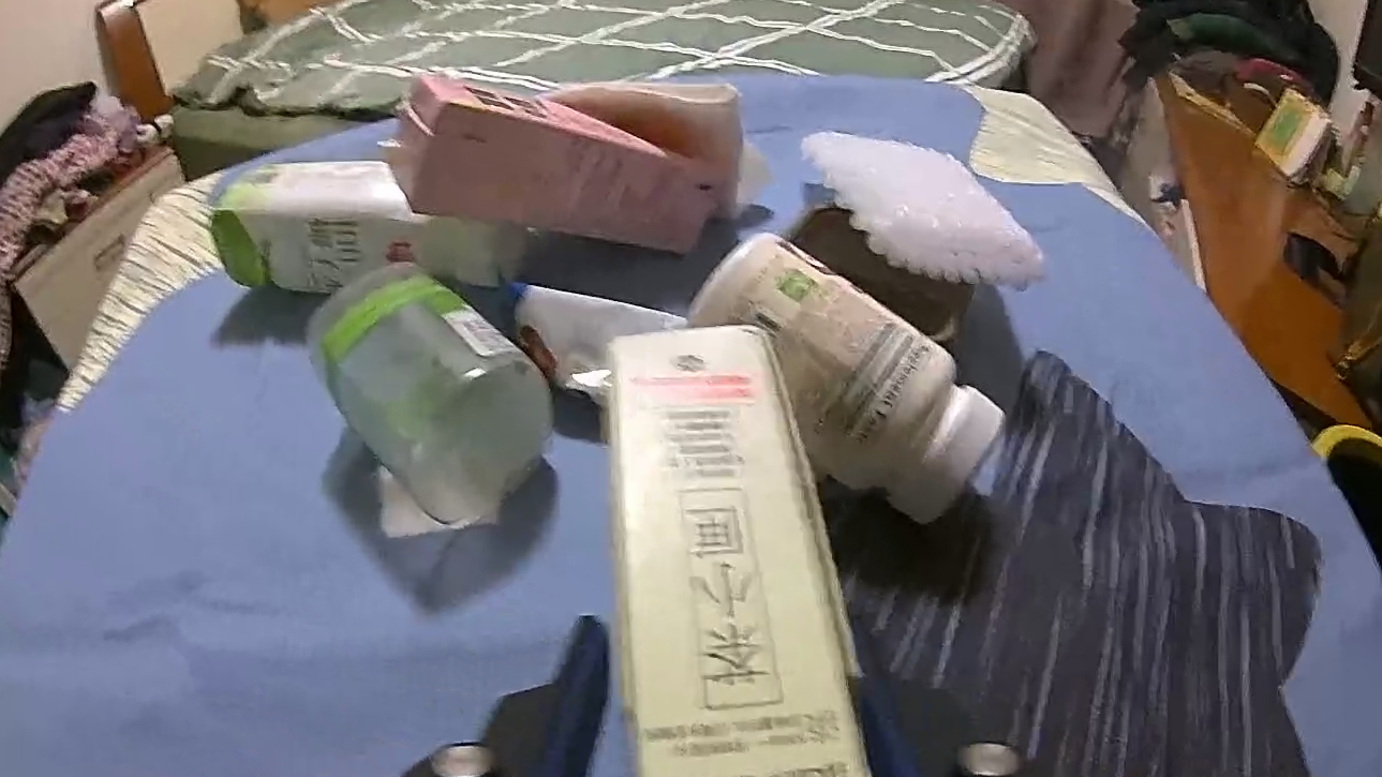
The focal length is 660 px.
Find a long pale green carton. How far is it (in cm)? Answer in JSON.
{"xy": [748, 661], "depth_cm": 8.8}
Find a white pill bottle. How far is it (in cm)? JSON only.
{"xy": [856, 377], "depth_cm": 15.8}
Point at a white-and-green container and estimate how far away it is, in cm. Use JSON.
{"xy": [325, 227], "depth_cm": 21.8}
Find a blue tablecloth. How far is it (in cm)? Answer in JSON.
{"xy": [218, 629], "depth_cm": 15.7}
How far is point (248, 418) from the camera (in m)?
0.209
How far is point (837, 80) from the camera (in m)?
0.352
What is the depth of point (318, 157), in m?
0.315
